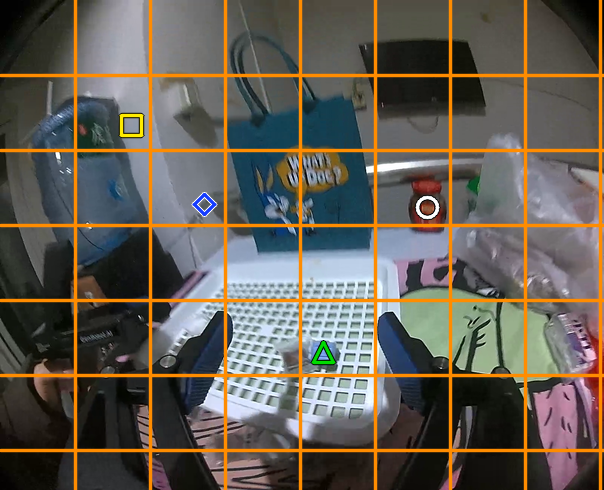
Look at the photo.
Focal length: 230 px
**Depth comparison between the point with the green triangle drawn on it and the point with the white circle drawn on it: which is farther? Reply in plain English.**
the point with the white circle drawn on it

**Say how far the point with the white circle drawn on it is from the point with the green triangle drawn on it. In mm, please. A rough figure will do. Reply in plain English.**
About 358 millimetres, straight-line.

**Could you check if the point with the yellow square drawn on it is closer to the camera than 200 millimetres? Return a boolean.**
false

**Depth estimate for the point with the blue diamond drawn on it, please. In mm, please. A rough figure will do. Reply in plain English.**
Roughly 601 millimetres.

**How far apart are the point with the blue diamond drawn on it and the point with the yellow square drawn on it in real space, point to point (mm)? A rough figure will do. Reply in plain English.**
Roughly 334 millimetres.

